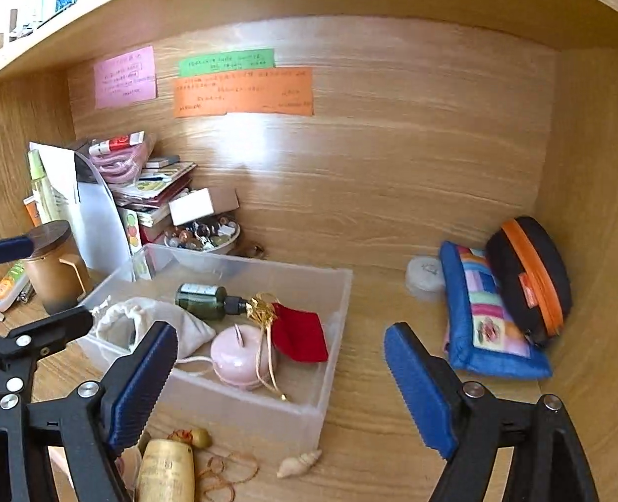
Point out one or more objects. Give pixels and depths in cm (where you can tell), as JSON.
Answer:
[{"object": "blue pouch", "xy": [482, 320], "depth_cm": 26.3}, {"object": "white tin", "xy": [423, 273], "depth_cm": 39.0}, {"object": "black case", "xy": [532, 275], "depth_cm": 24.2}, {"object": "shell", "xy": [299, 464], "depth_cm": 19.7}, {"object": "gold tube", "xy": [165, 488], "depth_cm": 15.2}, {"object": "bin", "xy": [334, 315]}]

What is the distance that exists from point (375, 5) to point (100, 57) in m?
0.44

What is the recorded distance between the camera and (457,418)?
64 millimetres

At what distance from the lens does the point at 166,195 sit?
1.248 ft

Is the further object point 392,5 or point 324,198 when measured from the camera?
point 324,198

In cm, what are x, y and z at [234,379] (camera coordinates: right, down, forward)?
(-6.6, 11.8, 25.5)

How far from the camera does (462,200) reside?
36.7 centimetres

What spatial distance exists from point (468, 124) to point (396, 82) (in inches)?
4.01

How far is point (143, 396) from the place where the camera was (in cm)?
7.2

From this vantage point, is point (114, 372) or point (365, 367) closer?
point (114, 372)

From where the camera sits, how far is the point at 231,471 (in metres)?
0.20

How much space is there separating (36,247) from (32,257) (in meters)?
0.01

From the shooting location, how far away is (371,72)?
31.5 cm

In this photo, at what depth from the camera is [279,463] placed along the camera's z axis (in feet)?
0.68

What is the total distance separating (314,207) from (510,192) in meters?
0.28

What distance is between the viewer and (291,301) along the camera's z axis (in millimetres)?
341

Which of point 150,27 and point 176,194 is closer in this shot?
point 150,27

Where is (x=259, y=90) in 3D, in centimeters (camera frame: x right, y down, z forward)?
(-6.0, -20.7, 35.4)
